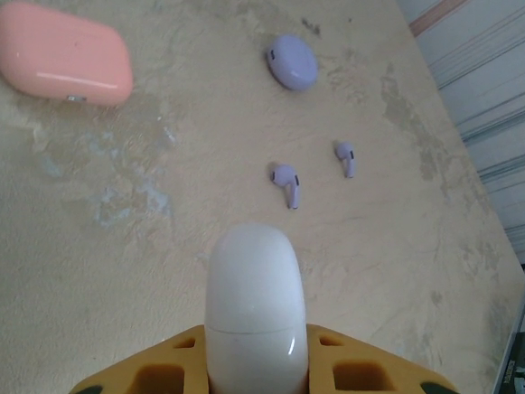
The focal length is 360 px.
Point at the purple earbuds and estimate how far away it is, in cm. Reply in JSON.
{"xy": [286, 183], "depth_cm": 25.8}
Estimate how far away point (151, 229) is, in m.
0.188
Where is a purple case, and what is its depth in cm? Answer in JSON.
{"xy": [292, 61], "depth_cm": 29.1}
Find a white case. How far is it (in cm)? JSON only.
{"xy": [254, 298], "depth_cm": 6.5}
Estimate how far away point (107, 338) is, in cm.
15.8
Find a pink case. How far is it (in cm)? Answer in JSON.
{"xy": [64, 54], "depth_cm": 16.6}
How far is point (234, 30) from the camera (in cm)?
28.6
